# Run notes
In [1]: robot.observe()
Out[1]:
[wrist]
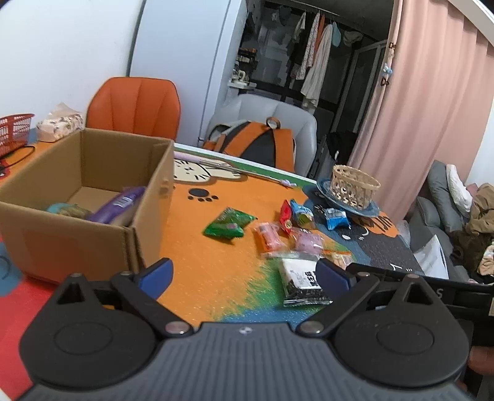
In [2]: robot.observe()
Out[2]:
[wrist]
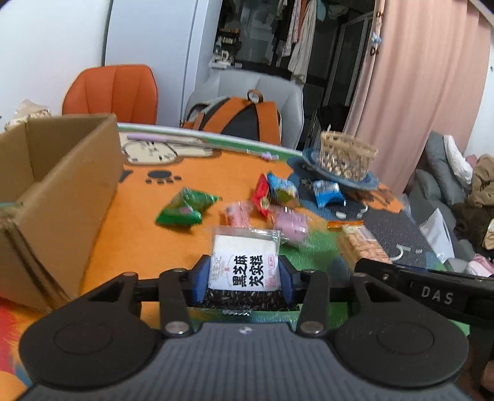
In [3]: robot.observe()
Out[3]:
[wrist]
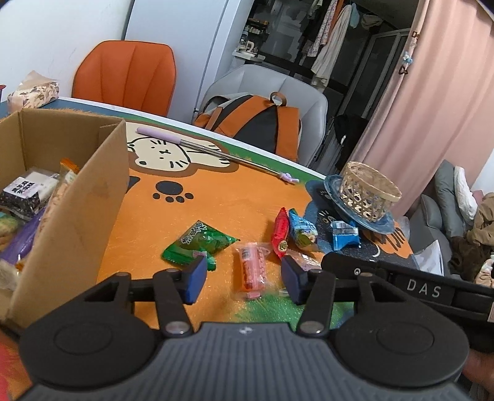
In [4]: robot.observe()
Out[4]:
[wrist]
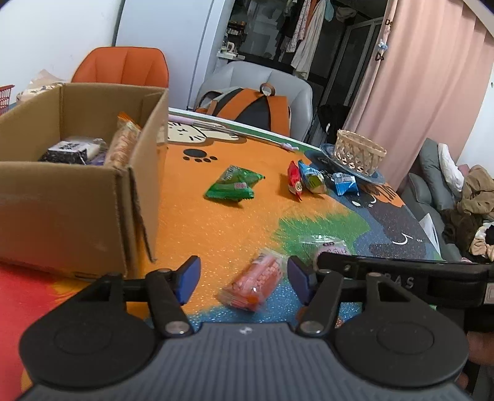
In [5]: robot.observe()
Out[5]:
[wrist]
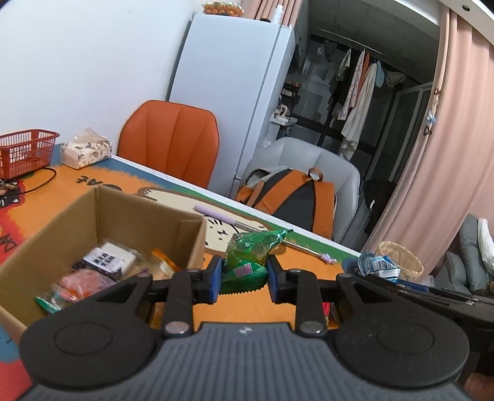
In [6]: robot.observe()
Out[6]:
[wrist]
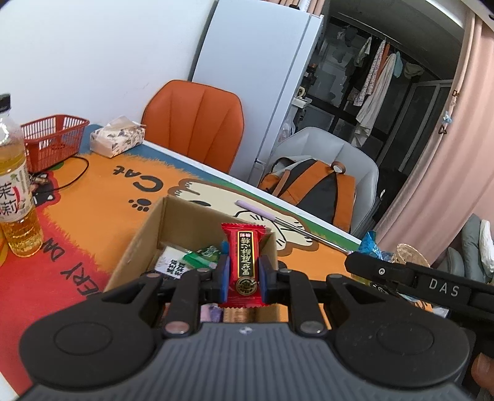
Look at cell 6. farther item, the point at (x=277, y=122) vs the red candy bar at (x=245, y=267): The point at (x=277, y=122)
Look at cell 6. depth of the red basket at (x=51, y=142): 339 mm
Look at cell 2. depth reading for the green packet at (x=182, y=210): 226 mm
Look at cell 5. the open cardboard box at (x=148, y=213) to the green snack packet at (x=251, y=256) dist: 173 mm
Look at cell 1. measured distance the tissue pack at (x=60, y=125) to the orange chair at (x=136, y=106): 596 mm
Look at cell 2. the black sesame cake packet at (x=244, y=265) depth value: 143 mm
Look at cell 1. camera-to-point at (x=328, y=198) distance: 481 mm
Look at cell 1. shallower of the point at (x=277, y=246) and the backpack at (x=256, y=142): The point at (x=277, y=246)
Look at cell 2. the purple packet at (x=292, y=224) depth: 242 mm
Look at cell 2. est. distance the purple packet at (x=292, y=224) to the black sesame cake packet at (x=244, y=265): 113 mm
